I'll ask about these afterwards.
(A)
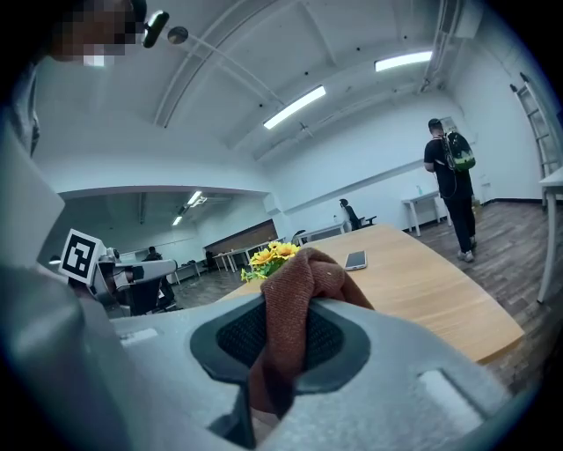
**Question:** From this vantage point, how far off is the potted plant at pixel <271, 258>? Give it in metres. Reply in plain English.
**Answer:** From where the picture was taken, the potted plant at pixel <271, 258> is about 0.34 metres away.

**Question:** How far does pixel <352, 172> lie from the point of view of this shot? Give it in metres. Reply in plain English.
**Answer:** The distance from the camera to pixel <352, 172> comes out to 2.83 metres.

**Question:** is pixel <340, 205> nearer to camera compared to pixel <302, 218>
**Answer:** Yes.

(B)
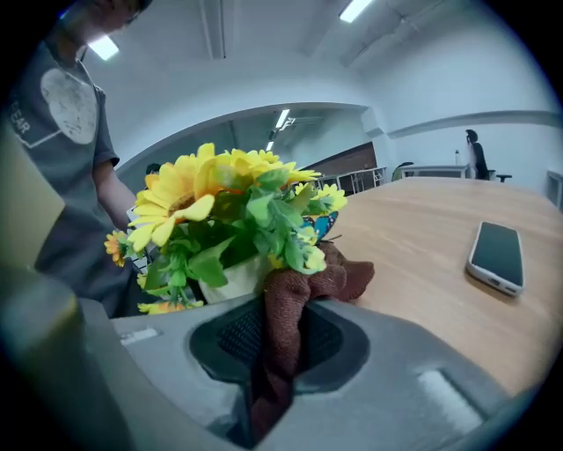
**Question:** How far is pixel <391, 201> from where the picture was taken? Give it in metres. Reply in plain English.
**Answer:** From where the picture was taken, pixel <391, 201> is about 0.35 metres away.

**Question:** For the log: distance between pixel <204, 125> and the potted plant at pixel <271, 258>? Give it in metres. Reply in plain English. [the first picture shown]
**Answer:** distance from pixel <204, 125> to the potted plant at pixel <271, 258> is roughly 3.20 metres

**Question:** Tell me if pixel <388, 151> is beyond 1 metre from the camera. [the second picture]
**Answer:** Yes.

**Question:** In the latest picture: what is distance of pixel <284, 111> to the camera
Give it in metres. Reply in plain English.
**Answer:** The estimated depth of pixel <284, 111> from the camera is 2.96 metres.

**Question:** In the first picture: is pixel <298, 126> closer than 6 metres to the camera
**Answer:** Yes.

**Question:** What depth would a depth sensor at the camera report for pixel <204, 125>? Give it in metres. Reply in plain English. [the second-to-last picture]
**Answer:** The distance from the camera to pixel <204, 125> comes out to 2.09 metres.

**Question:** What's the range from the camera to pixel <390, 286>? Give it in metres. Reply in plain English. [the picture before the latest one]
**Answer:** From the lens, pixel <390, 286> is about 0.27 metres away.

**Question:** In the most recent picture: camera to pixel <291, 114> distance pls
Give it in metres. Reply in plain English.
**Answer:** Seen from the camera, pixel <291, 114> lies at a depth of 3.37 metres.

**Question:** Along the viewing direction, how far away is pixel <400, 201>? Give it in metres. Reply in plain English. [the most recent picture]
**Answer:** Looking through the camera, pixel <400, 201> is about 0.34 metres away.

